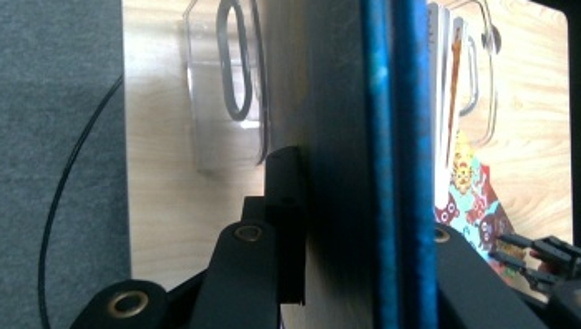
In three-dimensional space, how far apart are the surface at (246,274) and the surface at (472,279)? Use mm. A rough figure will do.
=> 39 mm
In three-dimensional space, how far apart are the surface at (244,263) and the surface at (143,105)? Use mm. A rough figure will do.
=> 288 mm
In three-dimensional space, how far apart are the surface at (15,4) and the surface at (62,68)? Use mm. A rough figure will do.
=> 160 mm
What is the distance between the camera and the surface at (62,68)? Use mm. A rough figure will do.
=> 831 mm
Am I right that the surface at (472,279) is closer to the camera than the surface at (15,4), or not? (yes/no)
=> Yes
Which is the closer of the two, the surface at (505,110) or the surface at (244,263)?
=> The surface at (244,263)
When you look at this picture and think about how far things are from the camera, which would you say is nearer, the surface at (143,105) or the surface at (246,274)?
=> The surface at (246,274)
